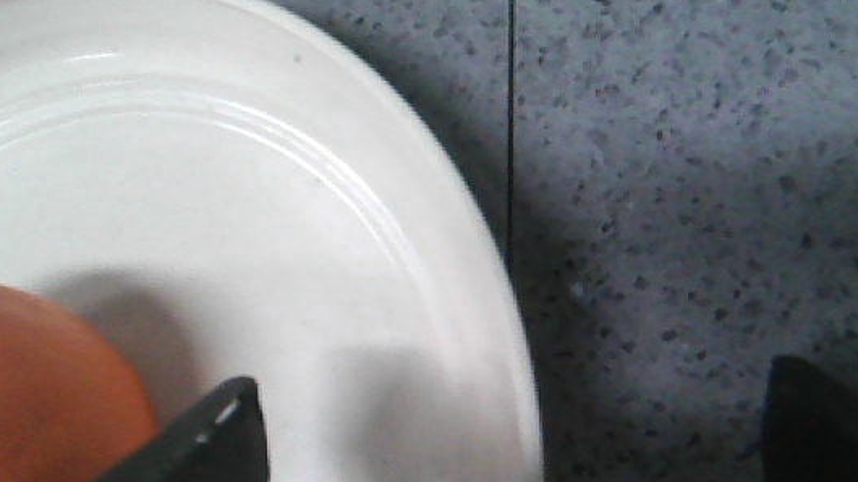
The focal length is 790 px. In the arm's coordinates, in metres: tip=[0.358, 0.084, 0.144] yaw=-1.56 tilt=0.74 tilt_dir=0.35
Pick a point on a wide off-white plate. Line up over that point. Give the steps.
Wide off-white plate: at (216, 186)
Where the gripper would land: (566, 435)
Gap right in the picture ≈ -0.070 m
Gap up in the picture ≈ 0.053 m
Picture right, in the arm's axes = (cos(yaw), sin(yaw)) = (cos(-1.56), sin(-1.56)) = (0.011, -1.000)
Picture up, in the arm's axes = (-sin(yaw), cos(yaw)) = (1.000, 0.011)
Move = gap right × picture right + gap up × picture up = -0.070 × (0.011, -1.000) + 0.053 × (1.000, 0.011) = (0.052, 0.071) m
Goal = tip + move = (0.358, 0.084) + (0.052, 0.071) = (0.410, 0.155) m
Length of the move = √(0.052² + 0.071²) = 0.088 m
Lined up before the move (within 0.02 m)? 0.088 ≥ 0.02, so no
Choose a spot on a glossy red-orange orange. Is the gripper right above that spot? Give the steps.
Glossy red-orange orange: at (72, 405)
Where the gripper would land: (566, 435)
Gap right in the picture ≈ -0.075 m
Gap up in the picture ≈ 0.007 m
Picture right, in the arm's axes = (cos(yaw), sin(yaw)) = (cos(-1.56), sin(-1.56)) = (0.011, -1.000)
Picture up, in the arm's axes = (-sin(yaw), cos(yaw)) = (1.000, 0.011)
Move = gap right × picture right + gap up × picture up = -0.075 × (0.011, -1.000) + 0.007 × (1.000, 0.011) = (0.006, 0.075) m
Goal = tip + move = (0.358, 0.084) + (0.006, 0.075) = (0.364, 0.159) m
Length of the move = √(0.006² + 0.075²) = 0.075 m
Lined up (within 0.02 m)? 0.075 ≥ 0.02, so no
